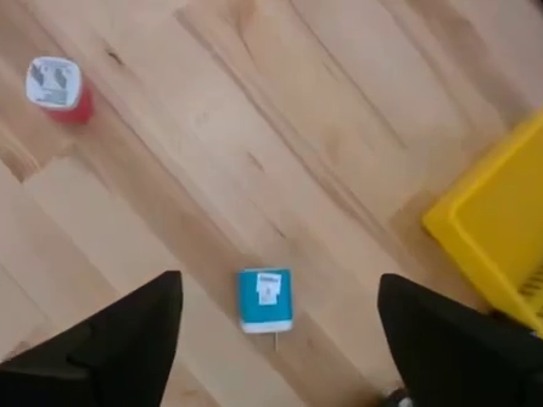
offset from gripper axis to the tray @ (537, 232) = Right: 22 centimeters, down: 6 centimeters
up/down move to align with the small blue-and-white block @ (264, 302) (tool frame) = Down: 8 centimeters
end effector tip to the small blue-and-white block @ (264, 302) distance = 14 centimeters
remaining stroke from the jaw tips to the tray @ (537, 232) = 20 centimeters
